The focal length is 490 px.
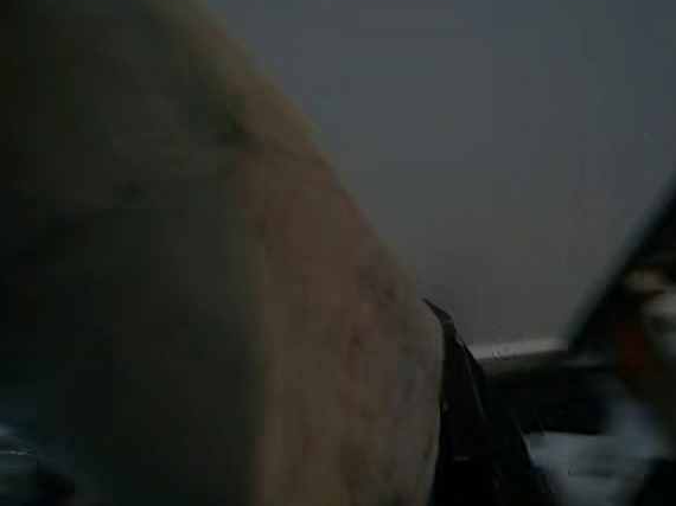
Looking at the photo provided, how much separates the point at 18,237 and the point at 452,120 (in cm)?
37.0

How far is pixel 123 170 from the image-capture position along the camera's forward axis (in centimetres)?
6.9

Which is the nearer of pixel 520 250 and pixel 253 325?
pixel 253 325

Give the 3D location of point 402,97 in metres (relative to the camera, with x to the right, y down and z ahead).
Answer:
(0.050, -0.120, 0.372)

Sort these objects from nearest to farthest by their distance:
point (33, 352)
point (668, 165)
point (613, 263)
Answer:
point (33, 352)
point (668, 165)
point (613, 263)

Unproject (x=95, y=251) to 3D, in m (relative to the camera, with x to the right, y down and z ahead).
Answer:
(-0.033, 0.000, 0.065)

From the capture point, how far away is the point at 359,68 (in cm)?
35.1

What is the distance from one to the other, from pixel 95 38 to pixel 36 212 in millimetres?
26

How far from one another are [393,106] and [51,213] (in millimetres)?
341

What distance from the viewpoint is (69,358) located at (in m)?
0.064

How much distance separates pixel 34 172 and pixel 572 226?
0.514 metres

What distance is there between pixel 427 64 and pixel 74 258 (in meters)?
0.336

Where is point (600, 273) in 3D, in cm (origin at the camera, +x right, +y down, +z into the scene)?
(30.9, 2.4, 55.5)

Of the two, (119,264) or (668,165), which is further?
(668,165)

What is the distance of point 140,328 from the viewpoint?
0.066m

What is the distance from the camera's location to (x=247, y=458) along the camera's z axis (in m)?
0.069

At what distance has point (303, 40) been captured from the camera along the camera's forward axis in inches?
13.03

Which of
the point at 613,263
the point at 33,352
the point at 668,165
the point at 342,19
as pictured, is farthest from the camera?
the point at 613,263

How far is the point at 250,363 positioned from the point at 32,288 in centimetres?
3.1

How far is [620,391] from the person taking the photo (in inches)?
28.68

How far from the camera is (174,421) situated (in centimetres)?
6.7

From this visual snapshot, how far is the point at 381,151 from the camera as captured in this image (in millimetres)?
408

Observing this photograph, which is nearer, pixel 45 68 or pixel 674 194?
pixel 45 68
